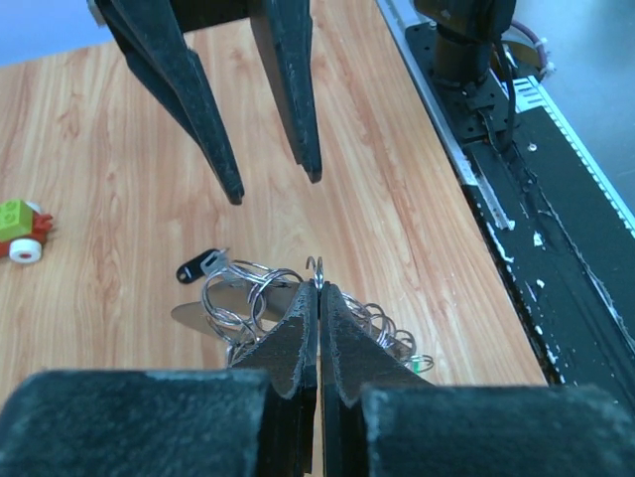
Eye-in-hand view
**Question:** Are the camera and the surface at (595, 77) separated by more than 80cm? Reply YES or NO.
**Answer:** NO

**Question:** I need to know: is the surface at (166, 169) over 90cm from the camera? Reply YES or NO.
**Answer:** NO

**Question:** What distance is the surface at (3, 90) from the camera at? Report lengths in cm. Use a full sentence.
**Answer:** The surface at (3, 90) has a depth from the camera of 60.4cm.

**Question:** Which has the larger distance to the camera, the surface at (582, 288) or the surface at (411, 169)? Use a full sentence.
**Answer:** In this photo, of the surface at (582, 288) and the surface at (411, 169), the more distant one is the surface at (411, 169).

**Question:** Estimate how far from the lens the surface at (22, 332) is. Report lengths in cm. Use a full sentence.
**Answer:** From the lens, the surface at (22, 332) is about 41.2cm away.

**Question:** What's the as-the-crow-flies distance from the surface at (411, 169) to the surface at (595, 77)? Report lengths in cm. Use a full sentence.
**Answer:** Taking depth into account, the surface at (411, 169) and the surface at (595, 77) are 24.7cm apart.

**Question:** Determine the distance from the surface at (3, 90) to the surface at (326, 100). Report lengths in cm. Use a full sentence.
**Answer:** Measured in 3D, the distance from the surface at (3, 90) to the surface at (326, 100) is 46.2cm.

